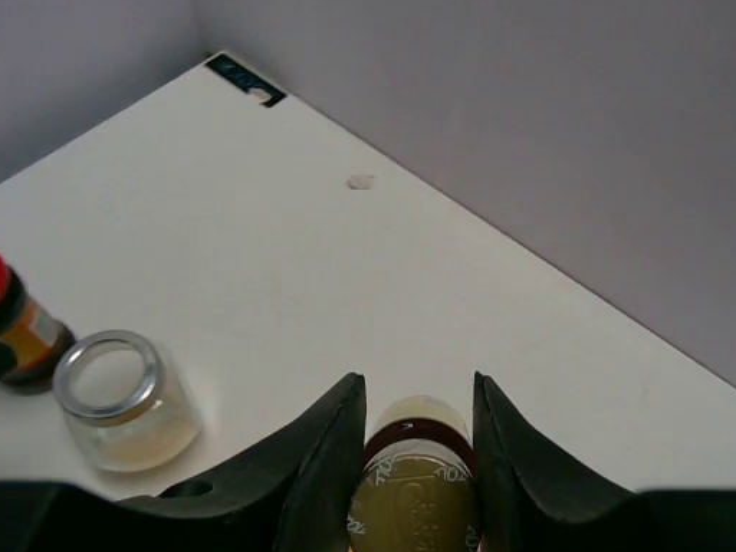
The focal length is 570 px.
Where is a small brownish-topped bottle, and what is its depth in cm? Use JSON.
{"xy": [416, 516], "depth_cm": 11.0}
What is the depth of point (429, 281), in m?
0.588
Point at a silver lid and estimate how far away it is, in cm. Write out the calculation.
Position in the image: (89, 348)
Edges: (53, 378), (163, 378)
Span in pixels = 163 - 53 = 110 px
Physical span: about 7.1 cm
Depth = focal length * physical span / span in pixels = 570 * 7.1 / 110 = 36.8 cm
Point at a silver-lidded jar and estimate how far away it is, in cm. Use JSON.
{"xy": [131, 416], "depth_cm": 38.7}
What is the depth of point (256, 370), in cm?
51.5
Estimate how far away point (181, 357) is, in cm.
51.1
